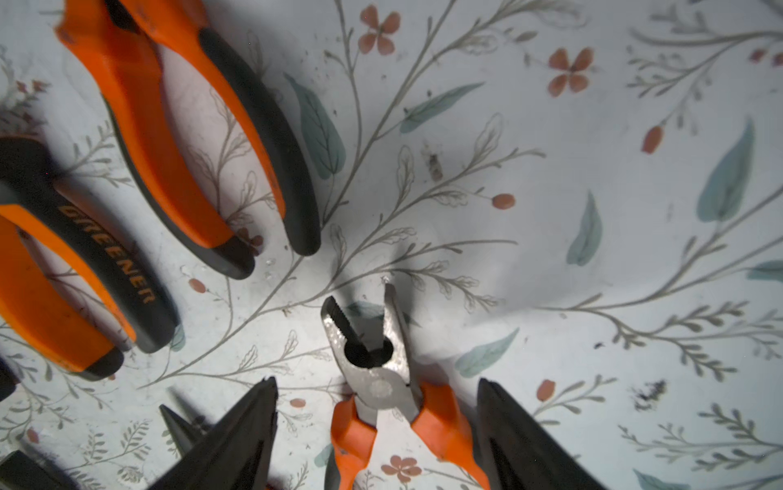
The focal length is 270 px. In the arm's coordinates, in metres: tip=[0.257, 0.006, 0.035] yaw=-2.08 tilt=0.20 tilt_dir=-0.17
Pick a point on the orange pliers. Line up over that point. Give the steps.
Orange pliers: at (371, 358)
Where the gripper would land: (383, 369)
Error right in the picture ~ -0.006 m
Error up in the picture ~ 0.000 m
Picture right, in the arm's axes = (cos(yaw), sin(yaw)) = (cos(-2.08), sin(-2.08)) = (-0.487, -0.873)
Picture up, in the arm's axes = (-sin(yaw), cos(yaw)) = (0.873, -0.487)
Move = error right * picture right + error up * picture up = -0.006 * (-0.487, -0.873) + 0.000 * (0.873, -0.487) = (0.003, 0.005) m
Goal = tip + move = (0.257, 0.006) + (0.003, 0.005) = (0.260, 0.011) m
Length of the move = sqrt(0.003**2 + 0.005**2) = 0.006 m
Lined up already (within 0.02 m)? 0.006 < 0.02, so yes
